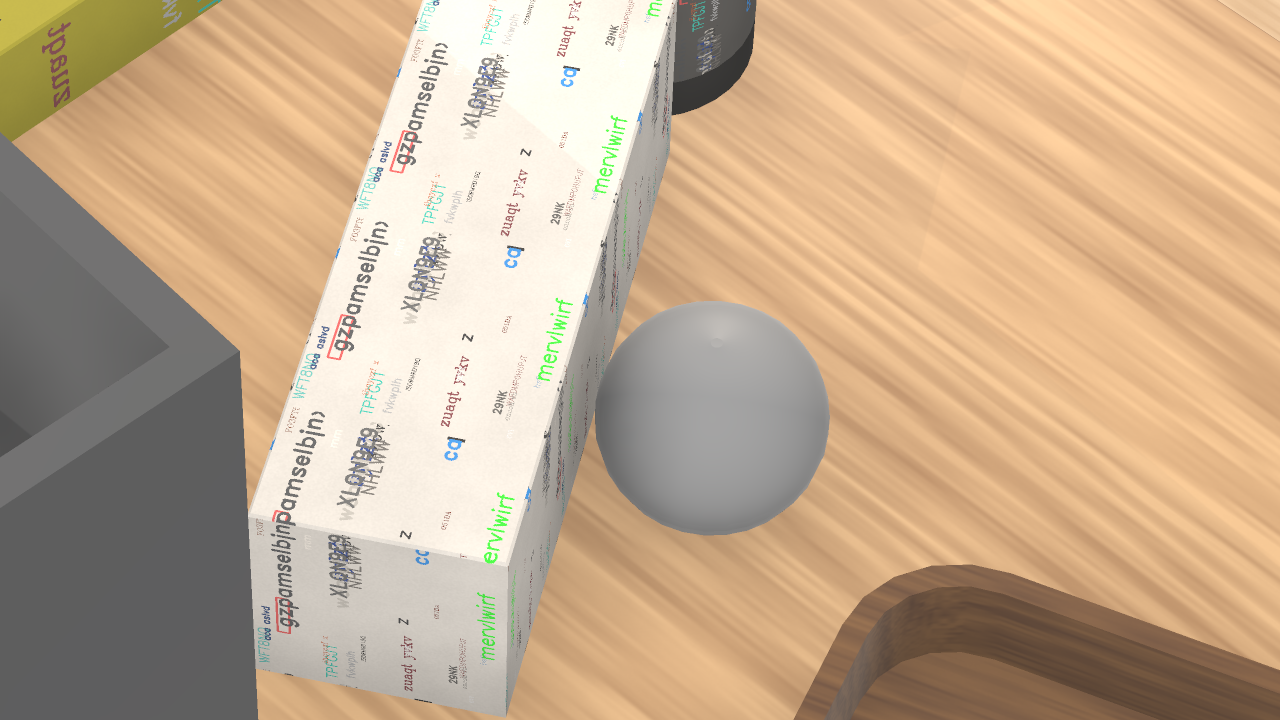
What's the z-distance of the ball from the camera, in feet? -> 4.6 ft
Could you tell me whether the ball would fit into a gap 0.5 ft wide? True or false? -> true
